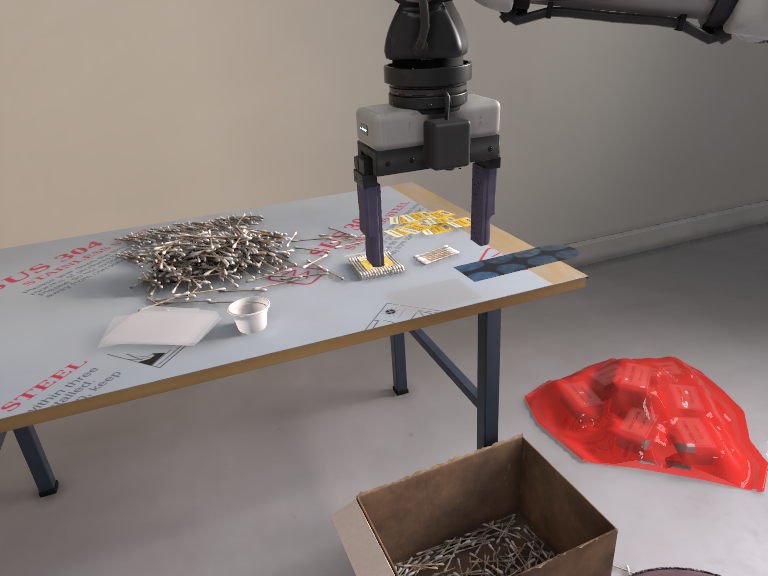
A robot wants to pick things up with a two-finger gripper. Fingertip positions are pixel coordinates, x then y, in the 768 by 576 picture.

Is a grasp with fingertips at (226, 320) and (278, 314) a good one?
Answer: Yes

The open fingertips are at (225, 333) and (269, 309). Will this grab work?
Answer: Yes

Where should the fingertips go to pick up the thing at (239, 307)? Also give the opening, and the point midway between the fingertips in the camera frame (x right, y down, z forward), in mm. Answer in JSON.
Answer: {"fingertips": [[222, 327], [280, 316]], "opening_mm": 75, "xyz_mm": [-173, 45, 732]}

